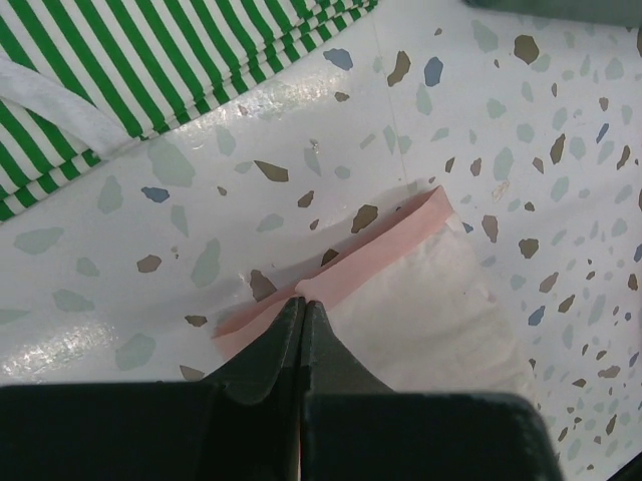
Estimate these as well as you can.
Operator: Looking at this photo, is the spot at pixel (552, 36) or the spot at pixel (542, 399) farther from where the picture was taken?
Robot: the spot at pixel (542, 399)
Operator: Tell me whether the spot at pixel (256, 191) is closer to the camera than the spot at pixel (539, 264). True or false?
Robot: true
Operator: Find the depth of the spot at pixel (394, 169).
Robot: 8.5 in
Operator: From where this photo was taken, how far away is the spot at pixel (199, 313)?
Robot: 7.5 in
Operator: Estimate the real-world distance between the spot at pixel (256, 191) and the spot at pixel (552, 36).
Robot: 8.3 in
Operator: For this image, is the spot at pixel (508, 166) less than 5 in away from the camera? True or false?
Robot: false
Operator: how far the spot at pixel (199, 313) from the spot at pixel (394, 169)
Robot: 5.0 in
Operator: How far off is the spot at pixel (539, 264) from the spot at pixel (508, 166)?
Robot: 3.1 in
